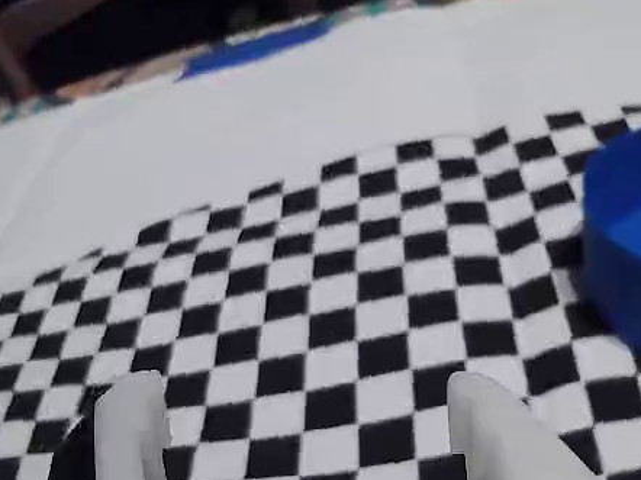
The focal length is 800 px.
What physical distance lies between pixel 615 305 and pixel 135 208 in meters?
0.281

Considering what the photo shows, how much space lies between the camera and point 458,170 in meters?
0.388

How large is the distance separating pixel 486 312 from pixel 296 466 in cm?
9.5

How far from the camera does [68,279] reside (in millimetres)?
403

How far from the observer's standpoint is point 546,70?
1.468 ft

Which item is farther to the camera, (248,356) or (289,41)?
(289,41)

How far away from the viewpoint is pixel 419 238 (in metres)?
0.348

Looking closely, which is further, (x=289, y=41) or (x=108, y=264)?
(x=289, y=41)

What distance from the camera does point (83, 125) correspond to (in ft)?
1.883

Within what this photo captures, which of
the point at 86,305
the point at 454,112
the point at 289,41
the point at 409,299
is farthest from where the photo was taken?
the point at 289,41

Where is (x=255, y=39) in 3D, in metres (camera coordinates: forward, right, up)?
(0.611, -0.053, 0.158)

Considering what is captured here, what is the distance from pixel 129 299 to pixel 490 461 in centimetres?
29.7

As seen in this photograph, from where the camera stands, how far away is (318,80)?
1.680ft

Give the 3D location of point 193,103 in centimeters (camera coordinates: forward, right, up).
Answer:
(54.4, -9.0, 9.5)

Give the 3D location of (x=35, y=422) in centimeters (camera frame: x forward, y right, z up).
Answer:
(31.7, -12.6, -7.8)

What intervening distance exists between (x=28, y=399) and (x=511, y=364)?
211 mm

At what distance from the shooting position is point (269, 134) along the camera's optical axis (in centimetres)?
47.2

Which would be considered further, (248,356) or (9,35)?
(9,35)

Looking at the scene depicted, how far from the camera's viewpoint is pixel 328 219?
1.257 feet

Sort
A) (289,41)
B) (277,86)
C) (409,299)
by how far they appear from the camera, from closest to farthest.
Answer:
(409,299)
(277,86)
(289,41)

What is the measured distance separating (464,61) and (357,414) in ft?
0.911

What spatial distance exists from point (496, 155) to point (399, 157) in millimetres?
50

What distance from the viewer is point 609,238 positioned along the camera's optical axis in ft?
0.832
